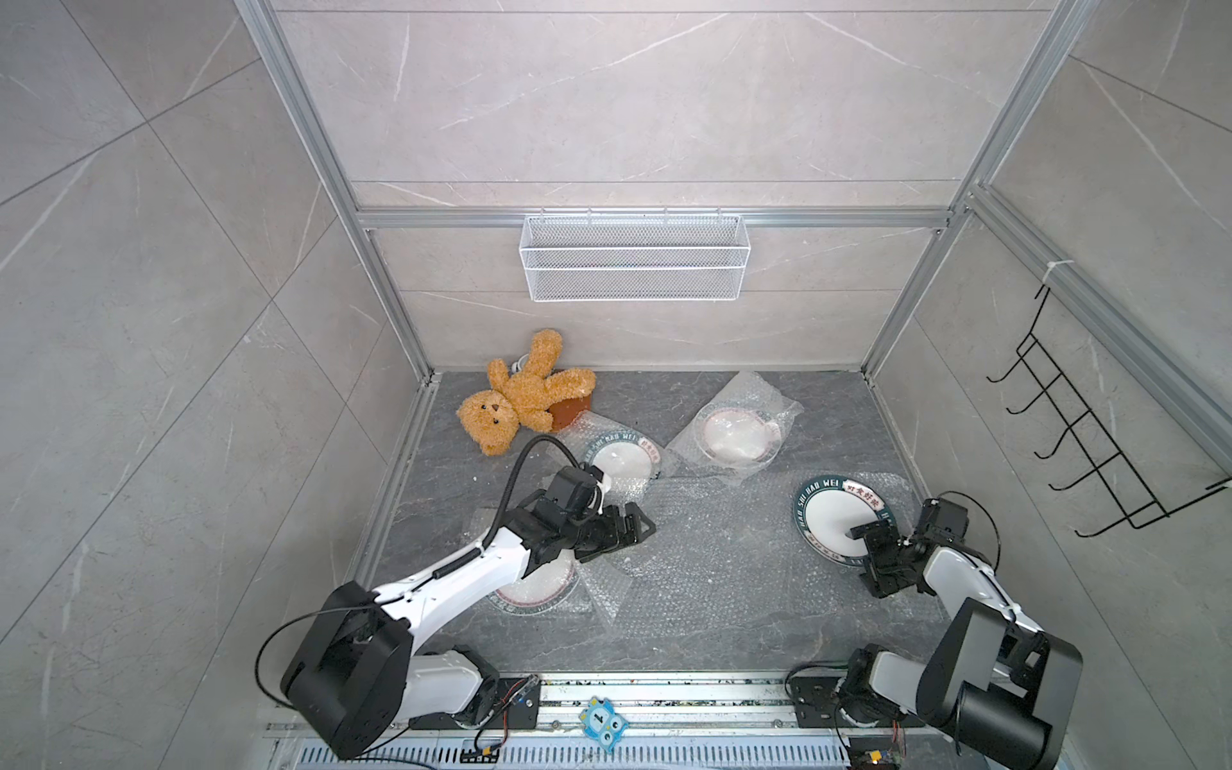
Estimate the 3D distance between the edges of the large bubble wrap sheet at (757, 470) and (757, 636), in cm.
33.3
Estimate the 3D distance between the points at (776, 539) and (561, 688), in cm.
46.7
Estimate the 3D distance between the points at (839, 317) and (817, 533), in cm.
53.4
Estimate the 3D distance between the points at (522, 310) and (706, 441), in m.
0.54
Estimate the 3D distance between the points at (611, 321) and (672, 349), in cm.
18.1
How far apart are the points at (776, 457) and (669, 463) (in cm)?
24.1
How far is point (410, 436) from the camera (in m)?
1.15
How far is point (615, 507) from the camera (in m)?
0.74
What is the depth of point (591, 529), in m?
0.72
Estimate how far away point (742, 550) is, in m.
0.91
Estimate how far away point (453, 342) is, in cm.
120.0
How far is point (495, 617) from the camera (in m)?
0.84
